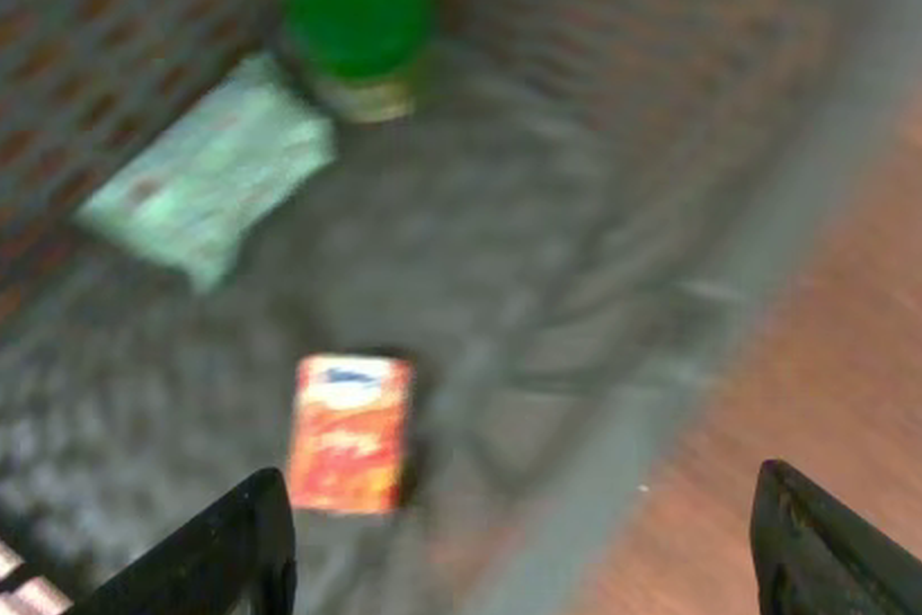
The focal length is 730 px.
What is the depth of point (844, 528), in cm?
7.7
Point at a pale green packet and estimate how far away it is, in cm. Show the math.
Pixel: (176, 210)
Edges: (167, 131), (252, 225)
Span in pixels = sqrt((252 - 167)^2 + (225 - 131)^2) = 127 px
Real span: about 6.6 cm
Distance = focal length * real span / span in pixels = 730 * 6.6 / 127 = 37.9 cm
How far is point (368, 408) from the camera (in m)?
0.367
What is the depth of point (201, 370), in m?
0.391
